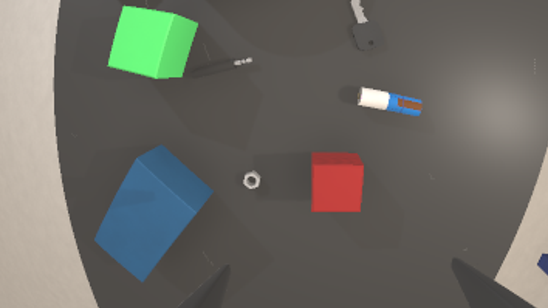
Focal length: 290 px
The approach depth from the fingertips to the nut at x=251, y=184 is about 14.0 centimetres.
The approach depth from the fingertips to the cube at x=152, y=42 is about 9.0 centimetres.
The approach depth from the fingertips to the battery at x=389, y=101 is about 12.8 centimetres.
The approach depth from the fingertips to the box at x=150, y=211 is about 9.8 centimetres.
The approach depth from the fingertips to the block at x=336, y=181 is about 10.7 centimetres.
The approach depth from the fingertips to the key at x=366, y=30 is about 13.6 centimetres.
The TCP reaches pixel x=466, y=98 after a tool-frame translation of 12.1 centimetres right, 6.8 centimetres up and 14.2 centimetres forward.
